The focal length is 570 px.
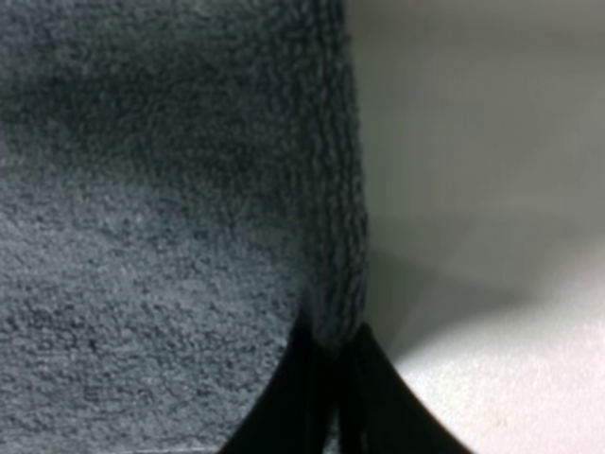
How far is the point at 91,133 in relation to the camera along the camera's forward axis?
0.104m

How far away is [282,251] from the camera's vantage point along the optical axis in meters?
0.111

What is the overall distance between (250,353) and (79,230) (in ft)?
0.142

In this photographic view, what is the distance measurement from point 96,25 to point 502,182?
0.241ft

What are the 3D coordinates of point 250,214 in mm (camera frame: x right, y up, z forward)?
(-10, 2, 109)

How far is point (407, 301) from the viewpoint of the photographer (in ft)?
0.381

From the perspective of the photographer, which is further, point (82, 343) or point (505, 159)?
point (82, 343)

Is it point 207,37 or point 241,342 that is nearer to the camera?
point 207,37

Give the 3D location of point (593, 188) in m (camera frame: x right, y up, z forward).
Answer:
(0.049, 0.006, 0.098)

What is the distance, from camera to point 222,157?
105mm

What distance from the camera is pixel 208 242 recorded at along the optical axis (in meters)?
0.112

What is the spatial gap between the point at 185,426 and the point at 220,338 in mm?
28

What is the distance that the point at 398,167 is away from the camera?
0.338 feet

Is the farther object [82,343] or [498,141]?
[82,343]

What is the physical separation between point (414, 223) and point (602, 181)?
3.2cm

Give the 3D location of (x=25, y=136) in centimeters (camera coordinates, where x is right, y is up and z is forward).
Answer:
(-5.0, 1.6, 10.6)

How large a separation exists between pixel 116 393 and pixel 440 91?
97 mm

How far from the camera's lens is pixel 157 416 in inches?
5.31

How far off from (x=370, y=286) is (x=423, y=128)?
34mm

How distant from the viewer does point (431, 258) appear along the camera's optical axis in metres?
0.110

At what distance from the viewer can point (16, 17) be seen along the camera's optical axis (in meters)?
0.095
